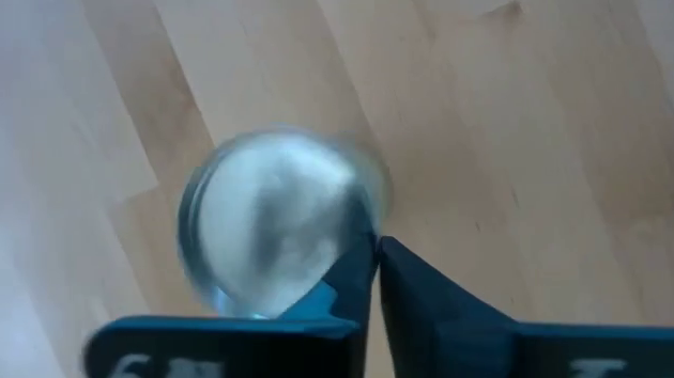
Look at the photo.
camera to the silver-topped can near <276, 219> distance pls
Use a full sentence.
The distance between the lens and the silver-topped can near <276, 219> is 4.7 inches.
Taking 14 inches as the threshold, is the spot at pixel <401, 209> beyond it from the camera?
No
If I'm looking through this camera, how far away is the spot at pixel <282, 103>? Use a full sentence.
Measured from the camera, the spot at pixel <282, 103> is 8.1 inches away.
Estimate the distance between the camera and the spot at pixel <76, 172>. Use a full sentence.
The distance between the lens and the spot at pixel <76, 172> is 9.4 inches.
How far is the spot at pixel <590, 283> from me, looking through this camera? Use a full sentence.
Along the camera's viewing axis, the spot at pixel <590, 283> is 7.2 inches out.
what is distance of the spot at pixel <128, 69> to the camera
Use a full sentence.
The spot at pixel <128, 69> appears at a camera distance of 8.8 inches.
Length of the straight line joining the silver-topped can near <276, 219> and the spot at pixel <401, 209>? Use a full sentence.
The segment joining the silver-topped can near <276, 219> and the spot at pixel <401, 209> has a length of 3.9 inches.
